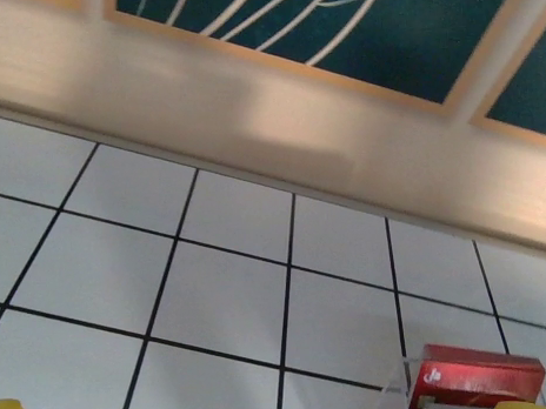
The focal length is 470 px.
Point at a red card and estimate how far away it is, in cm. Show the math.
Position in the image: (477, 376)
Edge pixels: (477, 350), (477, 407)
Apparent size = 407 - 350 = 57 px
True size ≈ 3.4 cm
Depth = focal length * true size / apparent size = 470 * 3.4 / 57 = 28.0 cm
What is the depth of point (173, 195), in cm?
42.9
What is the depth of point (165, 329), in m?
0.336
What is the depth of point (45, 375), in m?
0.294
